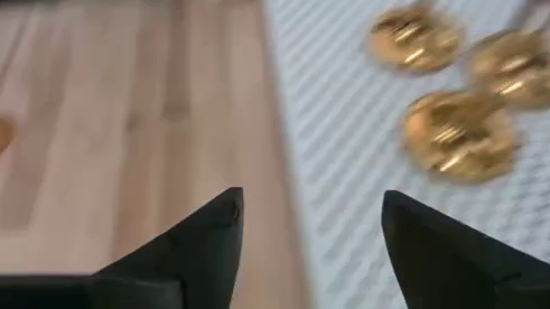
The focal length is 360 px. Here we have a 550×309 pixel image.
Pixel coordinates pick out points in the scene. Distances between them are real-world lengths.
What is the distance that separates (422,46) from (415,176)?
98mm

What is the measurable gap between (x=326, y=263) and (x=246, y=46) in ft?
1.150

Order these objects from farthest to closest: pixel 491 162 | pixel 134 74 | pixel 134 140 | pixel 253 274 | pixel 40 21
1. pixel 40 21
2. pixel 134 74
3. pixel 134 140
4. pixel 253 274
5. pixel 491 162

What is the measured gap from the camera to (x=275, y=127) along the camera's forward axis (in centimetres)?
40.3

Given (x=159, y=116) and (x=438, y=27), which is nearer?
(x=438, y=27)

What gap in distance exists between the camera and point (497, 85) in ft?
0.752

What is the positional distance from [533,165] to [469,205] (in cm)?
4.9

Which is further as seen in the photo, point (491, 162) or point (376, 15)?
point (376, 15)

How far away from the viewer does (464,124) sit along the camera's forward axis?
20.9 cm

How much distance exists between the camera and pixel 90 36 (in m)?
0.512

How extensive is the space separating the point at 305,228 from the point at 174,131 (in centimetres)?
25.8

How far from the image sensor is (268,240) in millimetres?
339

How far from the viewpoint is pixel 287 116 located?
24.2 cm

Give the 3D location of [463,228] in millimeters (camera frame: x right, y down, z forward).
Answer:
(40, 16, 76)

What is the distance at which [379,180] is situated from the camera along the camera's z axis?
21.2 centimetres

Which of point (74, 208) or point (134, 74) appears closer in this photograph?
point (74, 208)

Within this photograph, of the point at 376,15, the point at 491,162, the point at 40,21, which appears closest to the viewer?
the point at 491,162

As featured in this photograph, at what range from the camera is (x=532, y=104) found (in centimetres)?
22.3

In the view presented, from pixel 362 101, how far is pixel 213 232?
188mm

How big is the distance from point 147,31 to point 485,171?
0.463 meters

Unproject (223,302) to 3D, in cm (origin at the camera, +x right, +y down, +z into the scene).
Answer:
(-1.2, 3.5, 8.8)

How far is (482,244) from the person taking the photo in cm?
6.9

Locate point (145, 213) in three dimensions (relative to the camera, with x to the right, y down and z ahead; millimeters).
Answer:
(-129, 58, 366)
